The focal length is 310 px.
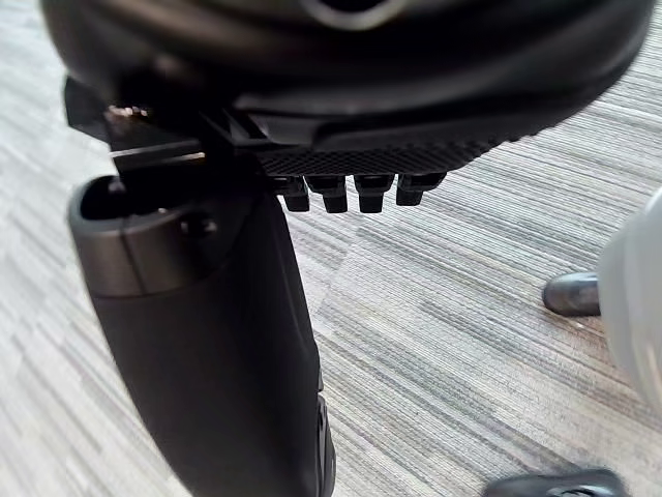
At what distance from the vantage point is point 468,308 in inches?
22.00

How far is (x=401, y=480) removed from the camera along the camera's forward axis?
1.824 feet

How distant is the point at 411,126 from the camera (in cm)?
4.8

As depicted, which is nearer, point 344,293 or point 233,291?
point 233,291

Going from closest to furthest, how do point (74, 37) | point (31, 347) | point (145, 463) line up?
point (74, 37) → point (145, 463) → point (31, 347)

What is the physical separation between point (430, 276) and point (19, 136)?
1.65 metres

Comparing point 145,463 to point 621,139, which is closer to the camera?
point 621,139

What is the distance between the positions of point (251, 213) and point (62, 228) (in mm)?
1300

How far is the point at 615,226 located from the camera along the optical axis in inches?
19.80

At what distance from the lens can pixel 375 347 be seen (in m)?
0.60

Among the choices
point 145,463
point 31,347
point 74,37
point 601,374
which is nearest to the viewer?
point 74,37

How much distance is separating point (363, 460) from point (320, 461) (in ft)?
1.99

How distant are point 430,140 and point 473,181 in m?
0.60

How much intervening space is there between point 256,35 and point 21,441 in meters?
1.47

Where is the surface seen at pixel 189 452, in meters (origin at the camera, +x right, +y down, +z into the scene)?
(-0.026, 0.035, 0.055)

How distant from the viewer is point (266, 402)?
0.06 meters

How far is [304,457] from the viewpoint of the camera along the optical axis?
0.220 feet

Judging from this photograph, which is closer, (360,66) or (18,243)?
(360,66)

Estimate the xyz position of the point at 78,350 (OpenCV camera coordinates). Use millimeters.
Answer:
(-759, 280, 897)

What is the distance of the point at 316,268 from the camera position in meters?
0.67

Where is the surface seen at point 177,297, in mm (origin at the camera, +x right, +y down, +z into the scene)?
(-23, 6, 45)

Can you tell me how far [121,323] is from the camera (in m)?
0.05

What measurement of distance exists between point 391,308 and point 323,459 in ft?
1.76
